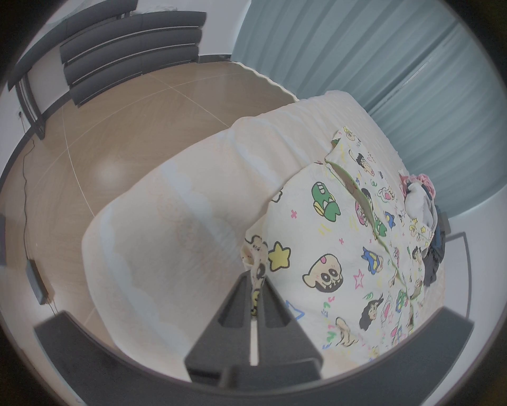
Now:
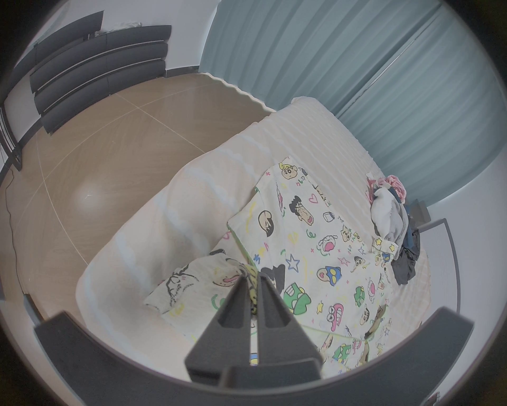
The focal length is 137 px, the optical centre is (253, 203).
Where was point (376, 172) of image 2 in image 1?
[406, 172]
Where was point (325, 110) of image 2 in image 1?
[358, 105]
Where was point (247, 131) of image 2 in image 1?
[299, 104]
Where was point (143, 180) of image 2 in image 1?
[174, 153]
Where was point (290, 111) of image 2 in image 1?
[330, 98]
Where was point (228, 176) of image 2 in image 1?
[294, 131]
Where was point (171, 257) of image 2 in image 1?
[244, 190]
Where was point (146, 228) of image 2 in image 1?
[210, 157]
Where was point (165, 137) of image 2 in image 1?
[198, 116]
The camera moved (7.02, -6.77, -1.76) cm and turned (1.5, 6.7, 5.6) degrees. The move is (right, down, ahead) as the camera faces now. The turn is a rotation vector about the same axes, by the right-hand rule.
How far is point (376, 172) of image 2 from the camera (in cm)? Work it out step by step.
Same point in image 1: (406, 172)
Lens distortion: too large to triangulate
Depth ≈ 76.5 cm
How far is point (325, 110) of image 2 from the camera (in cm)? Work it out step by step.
Same point in image 1: (358, 105)
Lens distortion: too large to triangulate
Depth ≈ 79.7 cm
